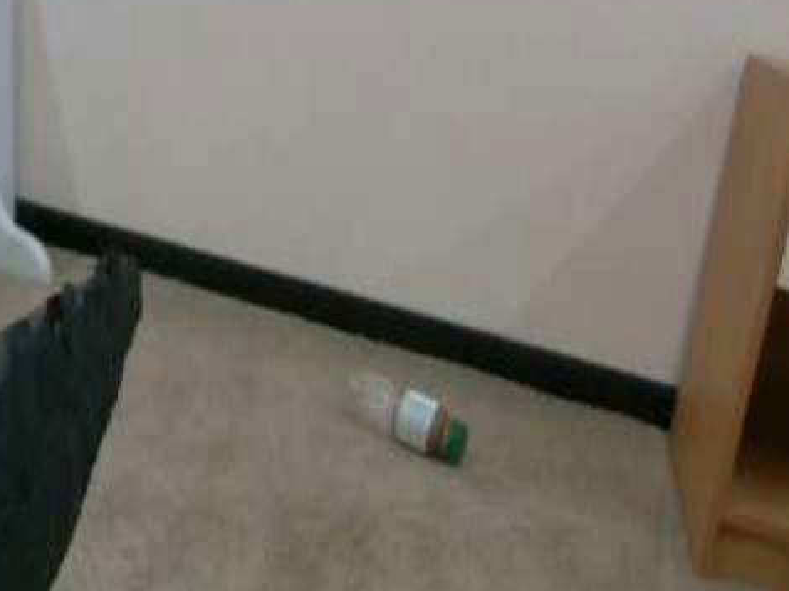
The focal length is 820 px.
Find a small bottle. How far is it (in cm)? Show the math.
Pixel: (412, 415)
Edge pixels: (351, 387), (465, 444)
Size in pixels = √((465 − 351)² + (444 − 387)²) = 127 px
Actual size ≈ 17.5 cm
Distance from the camera = focal length × actual size / size in pixels = 820 × 17.5 / 127 = 113.0 cm
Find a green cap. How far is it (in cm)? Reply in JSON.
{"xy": [450, 449], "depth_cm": 104.8}
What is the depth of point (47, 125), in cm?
133.0
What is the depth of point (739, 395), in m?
0.899
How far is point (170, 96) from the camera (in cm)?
127.7
